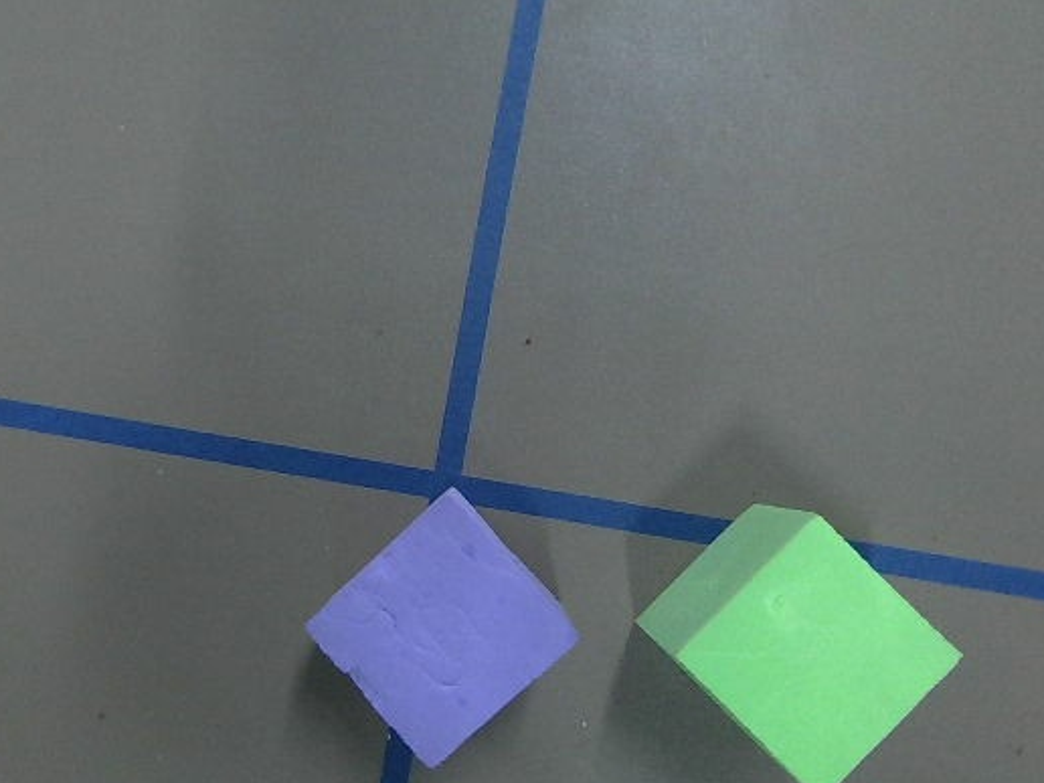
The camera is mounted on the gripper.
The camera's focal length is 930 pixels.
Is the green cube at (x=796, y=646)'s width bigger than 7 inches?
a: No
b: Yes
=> a
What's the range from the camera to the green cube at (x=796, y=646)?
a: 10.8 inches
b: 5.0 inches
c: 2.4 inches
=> a
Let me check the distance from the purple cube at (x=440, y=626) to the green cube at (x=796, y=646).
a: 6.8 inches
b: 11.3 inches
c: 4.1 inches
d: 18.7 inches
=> c
